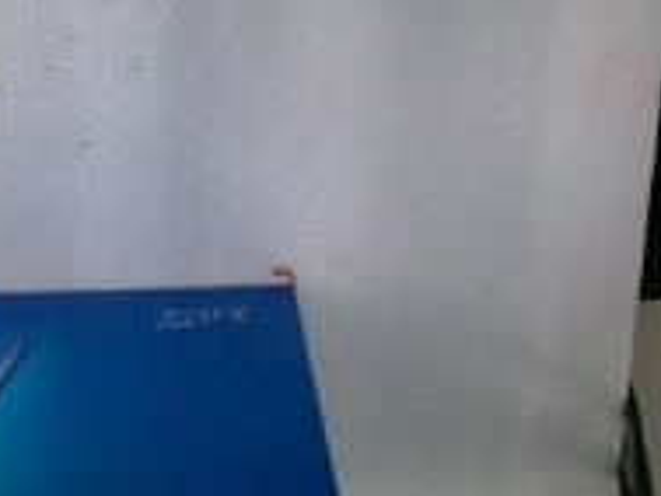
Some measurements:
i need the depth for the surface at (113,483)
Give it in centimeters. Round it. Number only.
18
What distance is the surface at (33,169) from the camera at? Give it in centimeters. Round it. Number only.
28
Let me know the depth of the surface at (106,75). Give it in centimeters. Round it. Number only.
27
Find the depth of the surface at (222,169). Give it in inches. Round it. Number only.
11
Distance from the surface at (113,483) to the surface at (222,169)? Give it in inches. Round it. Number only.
5
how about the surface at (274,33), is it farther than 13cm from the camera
Yes
